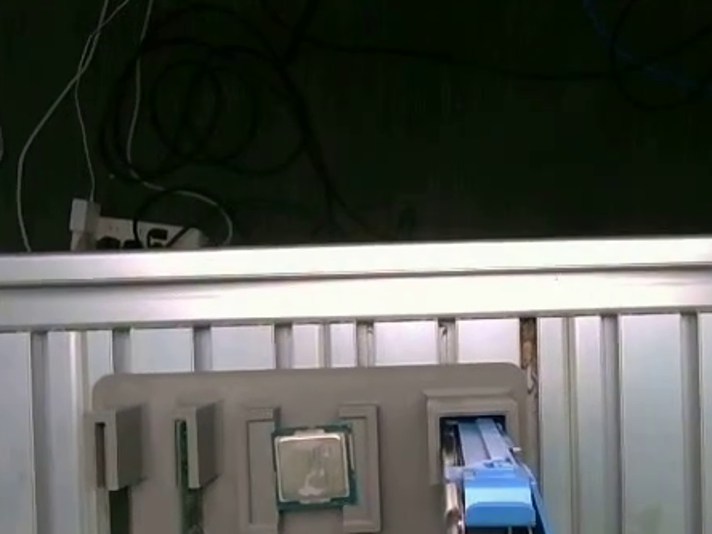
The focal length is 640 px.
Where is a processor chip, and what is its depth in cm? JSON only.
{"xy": [315, 477], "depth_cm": 28.8}
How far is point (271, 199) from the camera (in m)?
1.127
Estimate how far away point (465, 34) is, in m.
1.128
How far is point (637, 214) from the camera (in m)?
1.140
